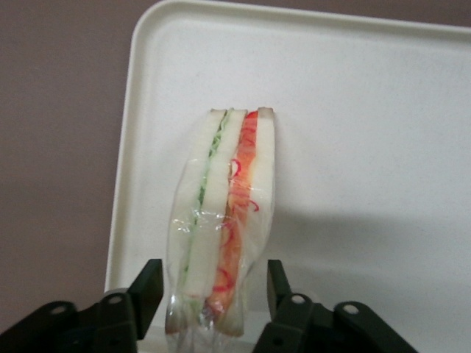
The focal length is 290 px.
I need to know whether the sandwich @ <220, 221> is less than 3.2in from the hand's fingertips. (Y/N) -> Y
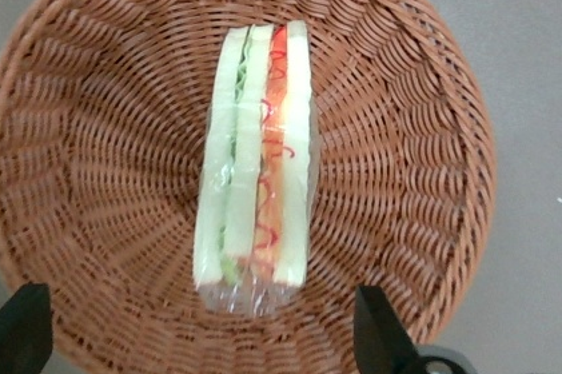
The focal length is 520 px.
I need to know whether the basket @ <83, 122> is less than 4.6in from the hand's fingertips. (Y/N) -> N
